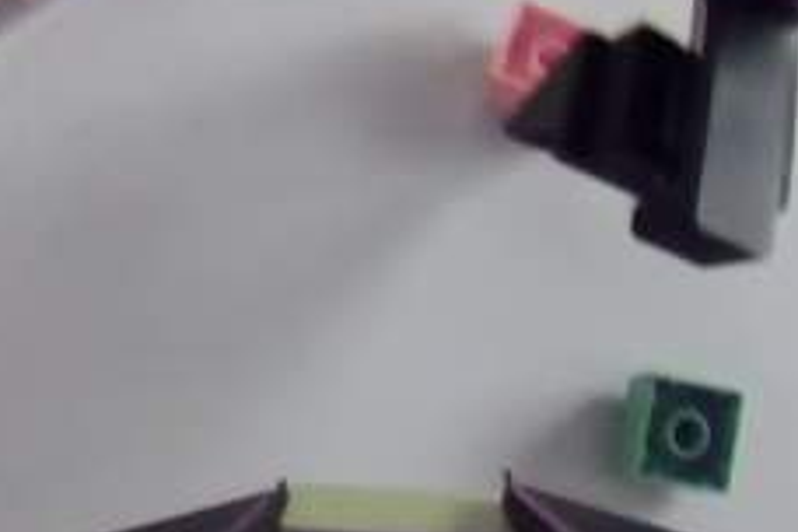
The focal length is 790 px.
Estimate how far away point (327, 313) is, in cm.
23.8
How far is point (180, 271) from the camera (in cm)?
23.8
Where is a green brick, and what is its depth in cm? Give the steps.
Location: (680, 414)
Edges: (670, 485), (686, 384)
Size in pixels = √((686 − 670)² + (485 − 384)²) = 102 px
True size ≈ 3.0 cm
Depth = focal length × true size / size in pixels = 790 × 3.0 / 102 = 23.2 cm
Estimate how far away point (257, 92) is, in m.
0.251
